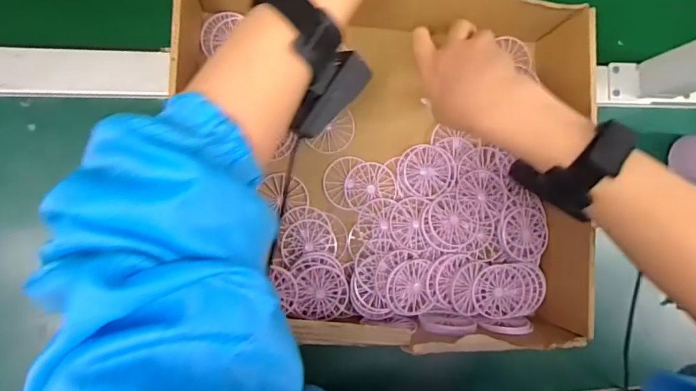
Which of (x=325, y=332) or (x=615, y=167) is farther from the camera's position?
(x=325, y=332)

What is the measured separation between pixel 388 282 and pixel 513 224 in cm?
13.4

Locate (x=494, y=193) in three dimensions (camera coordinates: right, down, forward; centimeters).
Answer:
(14.2, -0.2, 42.8)

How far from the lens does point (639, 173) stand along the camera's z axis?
28.2 cm

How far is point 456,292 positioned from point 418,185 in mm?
106

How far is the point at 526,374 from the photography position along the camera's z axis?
43.7 centimetres

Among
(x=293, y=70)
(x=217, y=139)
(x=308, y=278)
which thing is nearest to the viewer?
(x=217, y=139)

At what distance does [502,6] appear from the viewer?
37.7cm

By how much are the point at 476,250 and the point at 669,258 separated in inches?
6.55

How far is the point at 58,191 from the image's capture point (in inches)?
8.22

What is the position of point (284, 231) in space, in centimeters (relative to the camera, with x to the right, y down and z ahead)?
(-5.8, 3.3, 40.1)

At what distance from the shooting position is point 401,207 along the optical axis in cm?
41.6

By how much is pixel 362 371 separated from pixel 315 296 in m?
0.094

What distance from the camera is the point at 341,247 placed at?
1.363 feet

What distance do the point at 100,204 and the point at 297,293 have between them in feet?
0.717

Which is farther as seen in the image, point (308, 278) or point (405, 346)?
point (308, 278)

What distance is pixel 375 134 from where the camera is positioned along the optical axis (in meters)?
0.438

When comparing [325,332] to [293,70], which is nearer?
[293,70]

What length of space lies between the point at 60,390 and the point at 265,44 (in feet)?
0.634

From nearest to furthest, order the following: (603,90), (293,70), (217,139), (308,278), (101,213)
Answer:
1. (101,213)
2. (217,139)
3. (293,70)
4. (308,278)
5. (603,90)

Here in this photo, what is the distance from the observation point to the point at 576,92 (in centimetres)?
39.0

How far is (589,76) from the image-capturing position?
0.380 meters

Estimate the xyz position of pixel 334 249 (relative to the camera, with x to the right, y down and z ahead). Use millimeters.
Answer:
(-13, 50, 410)
